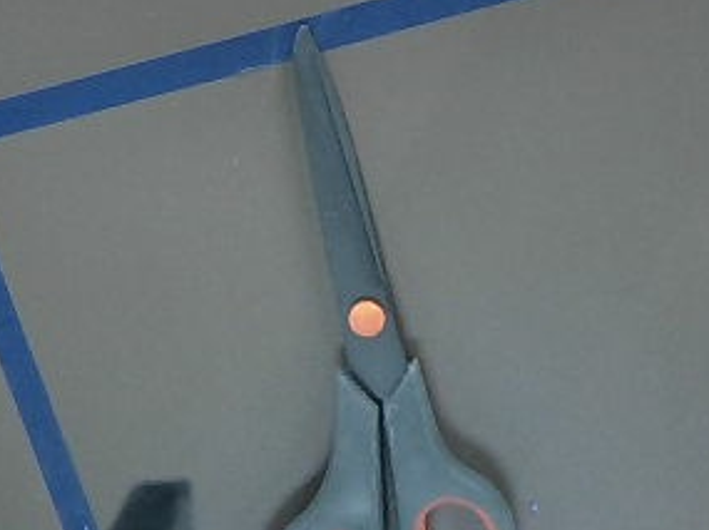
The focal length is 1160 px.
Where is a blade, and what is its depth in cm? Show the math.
Position in the image: (356, 267)
Endpoints: (300, 31), (385, 394)
Apparent size = sqrt((385 - 300)^2 + (394 - 31)^2) = 373 px
Actual size: about 10.2 cm
Distance from the camera = focal length * actual size / apparent size = 1160 * 10.2 / 373 = 31.7 cm
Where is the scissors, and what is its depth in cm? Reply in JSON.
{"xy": [396, 476], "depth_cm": 31.8}
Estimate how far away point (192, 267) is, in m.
0.319
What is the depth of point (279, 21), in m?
0.304
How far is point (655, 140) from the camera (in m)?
0.307
